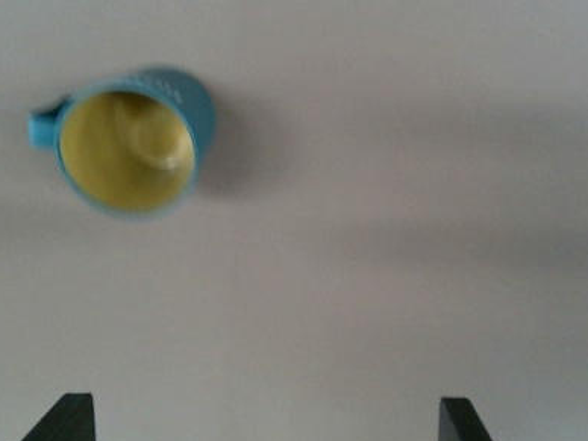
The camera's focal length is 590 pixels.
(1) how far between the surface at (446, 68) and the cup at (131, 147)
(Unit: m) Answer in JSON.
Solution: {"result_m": 0.238}
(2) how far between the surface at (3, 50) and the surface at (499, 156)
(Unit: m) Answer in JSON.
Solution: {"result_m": 0.369}
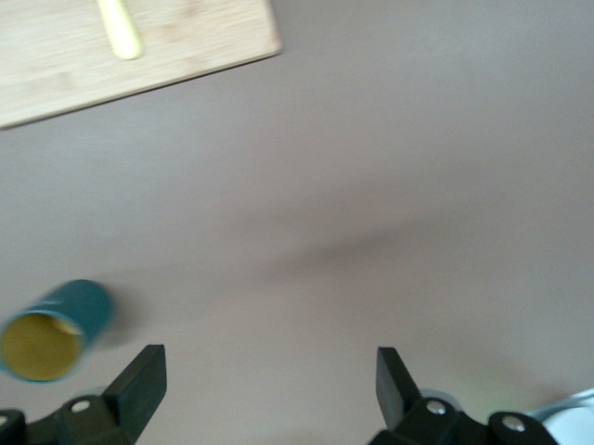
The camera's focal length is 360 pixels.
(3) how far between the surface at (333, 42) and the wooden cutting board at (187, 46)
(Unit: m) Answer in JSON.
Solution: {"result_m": 0.172}
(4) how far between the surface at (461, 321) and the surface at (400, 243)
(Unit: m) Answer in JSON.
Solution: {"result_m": 0.164}
